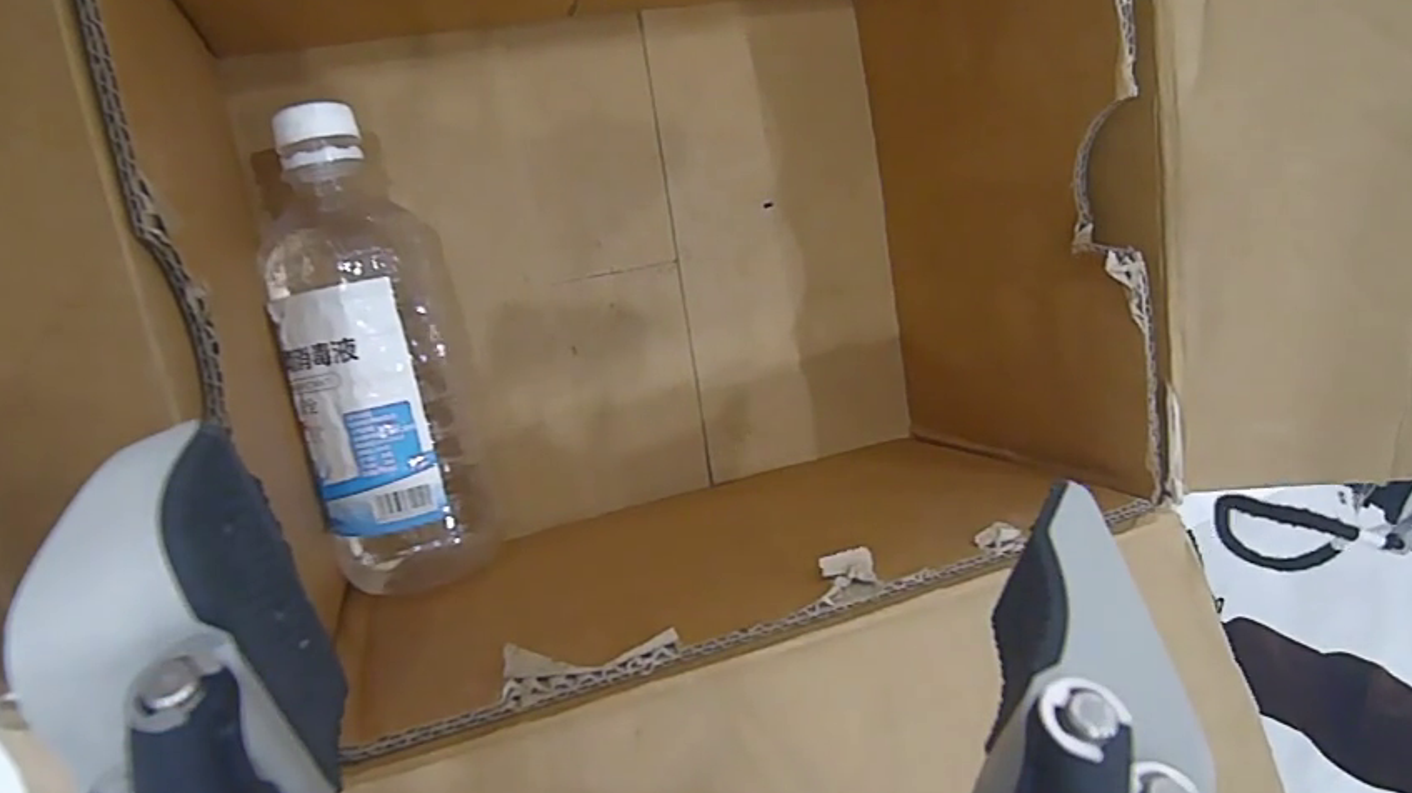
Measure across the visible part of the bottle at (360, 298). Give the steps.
Actual size ≈ 18.7 cm
Endpoints: (310, 102), (433, 585)
Apparent size = √((433 - 310)² + (585 - 102)²) = 498 px
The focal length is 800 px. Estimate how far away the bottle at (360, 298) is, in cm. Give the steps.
Depth = focal length · actual size / apparent size = 800 · 18.7 / 498 = 30.0 cm
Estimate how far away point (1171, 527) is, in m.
0.275
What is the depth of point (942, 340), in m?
0.376
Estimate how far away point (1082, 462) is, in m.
0.309
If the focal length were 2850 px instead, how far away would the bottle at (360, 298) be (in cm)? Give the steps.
Depth = focal length · actual size / apparent size = 2850 · 18.7 / 498 = 107.0 cm
